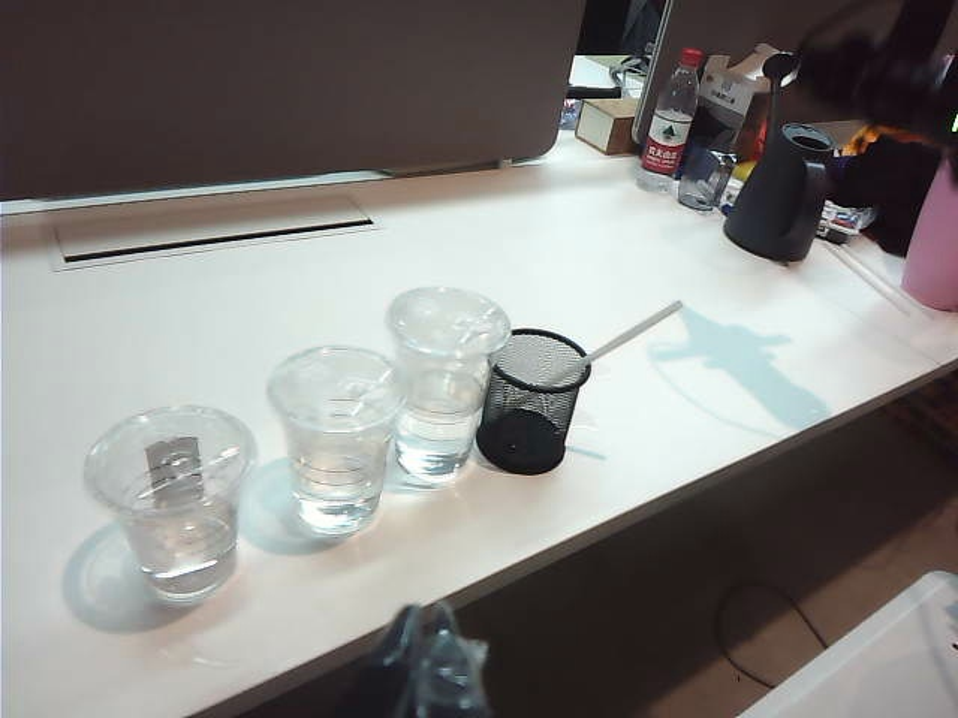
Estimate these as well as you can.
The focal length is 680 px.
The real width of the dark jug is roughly 0.115 metres.
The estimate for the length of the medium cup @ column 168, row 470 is 0.120 metres.
